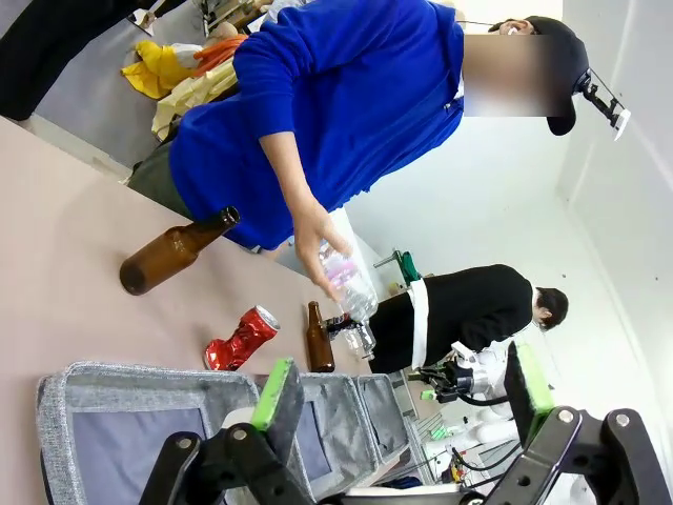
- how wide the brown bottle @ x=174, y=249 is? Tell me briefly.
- I'd say 5.0 centimeters.
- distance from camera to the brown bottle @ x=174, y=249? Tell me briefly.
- It's about 43.2 centimeters away.
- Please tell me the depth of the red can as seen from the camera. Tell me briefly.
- Close to 52.5 centimeters.
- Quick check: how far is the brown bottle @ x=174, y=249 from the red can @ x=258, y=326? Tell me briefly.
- It's about 16.6 centimeters.
